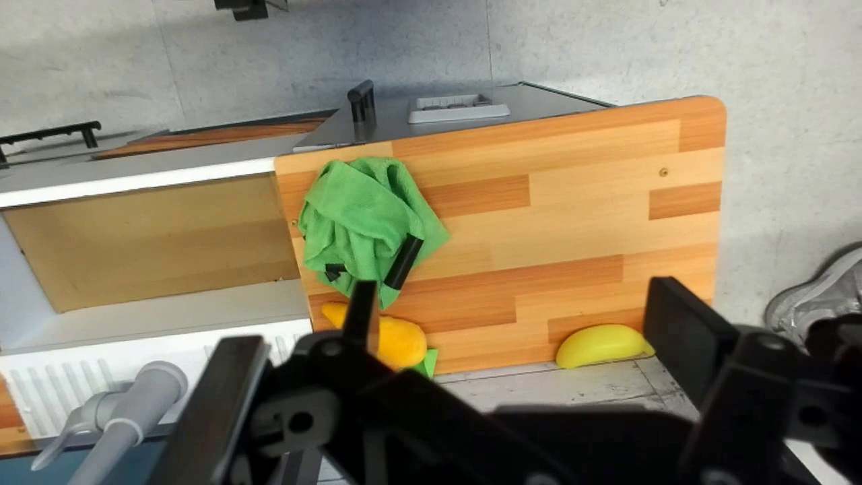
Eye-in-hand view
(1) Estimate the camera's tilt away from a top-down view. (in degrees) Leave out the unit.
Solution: 21
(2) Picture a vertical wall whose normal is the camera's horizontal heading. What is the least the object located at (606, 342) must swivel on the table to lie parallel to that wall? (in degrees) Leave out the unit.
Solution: 10
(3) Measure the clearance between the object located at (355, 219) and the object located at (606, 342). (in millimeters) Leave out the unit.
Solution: 159
